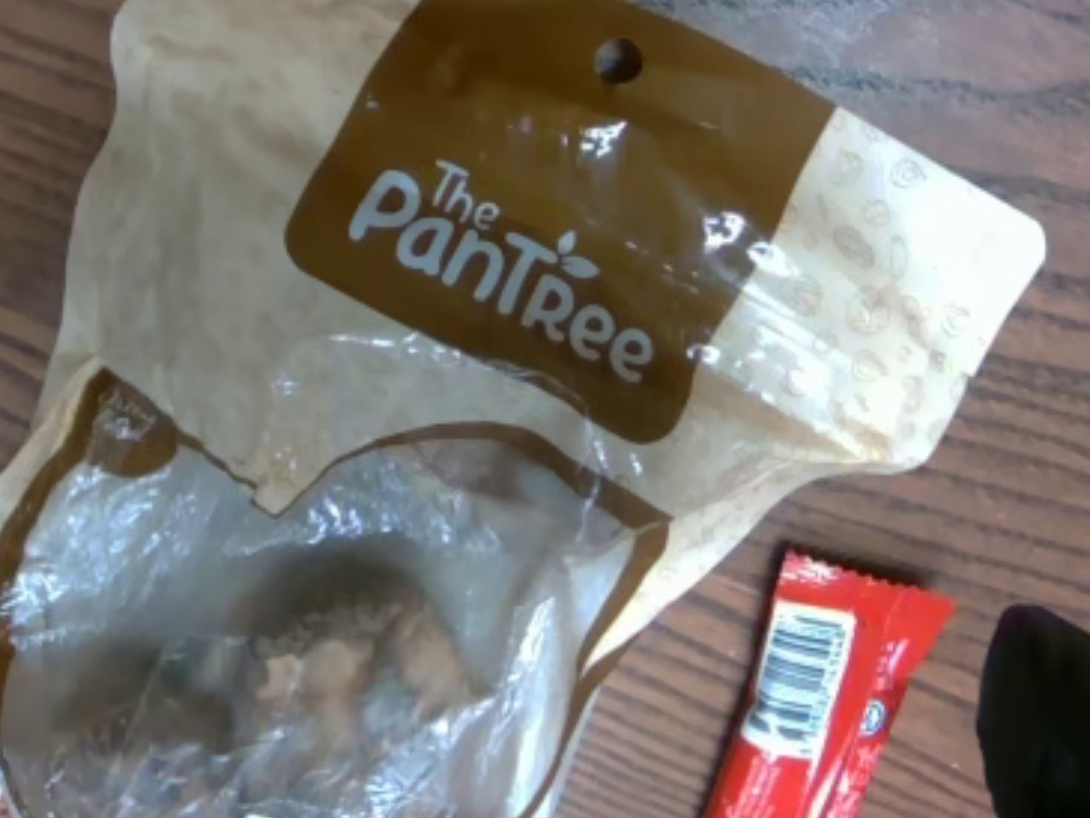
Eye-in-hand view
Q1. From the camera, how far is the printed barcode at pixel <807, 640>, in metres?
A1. about 0.189m

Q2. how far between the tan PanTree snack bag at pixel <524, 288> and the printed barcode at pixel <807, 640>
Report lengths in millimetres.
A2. about 96mm

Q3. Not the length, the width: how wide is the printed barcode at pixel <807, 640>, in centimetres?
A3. about 1.5cm

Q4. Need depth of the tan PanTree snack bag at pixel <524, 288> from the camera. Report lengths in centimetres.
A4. about 15.4cm

